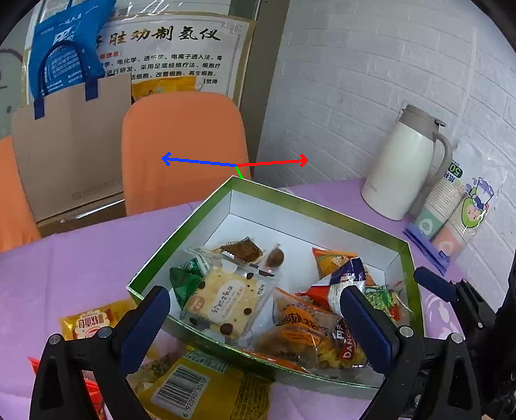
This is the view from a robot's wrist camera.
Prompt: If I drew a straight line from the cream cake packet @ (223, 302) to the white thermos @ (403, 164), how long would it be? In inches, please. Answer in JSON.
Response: {"estimate_in": 16.3}

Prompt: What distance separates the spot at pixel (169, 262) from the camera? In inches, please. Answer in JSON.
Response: {"estimate_in": 7.6}

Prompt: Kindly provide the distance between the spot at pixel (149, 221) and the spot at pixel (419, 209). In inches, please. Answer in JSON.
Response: {"estimate_in": 22.1}

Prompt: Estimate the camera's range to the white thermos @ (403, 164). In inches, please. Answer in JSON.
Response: {"estimate_in": 13.7}

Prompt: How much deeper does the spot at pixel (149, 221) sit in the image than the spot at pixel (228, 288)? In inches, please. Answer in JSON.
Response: {"estimate_in": 4.3}

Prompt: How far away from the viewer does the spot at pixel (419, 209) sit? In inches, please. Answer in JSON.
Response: {"estimate_in": 15.5}

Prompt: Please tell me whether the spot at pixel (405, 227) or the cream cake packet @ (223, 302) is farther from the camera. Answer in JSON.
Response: {"estimate": "spot at pixel (405, 227)"}

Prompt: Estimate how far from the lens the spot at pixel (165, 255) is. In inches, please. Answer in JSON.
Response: {"estimate_in": 7.3}

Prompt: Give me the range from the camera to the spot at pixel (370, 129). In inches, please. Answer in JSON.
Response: {"estimate_in": 20.0}

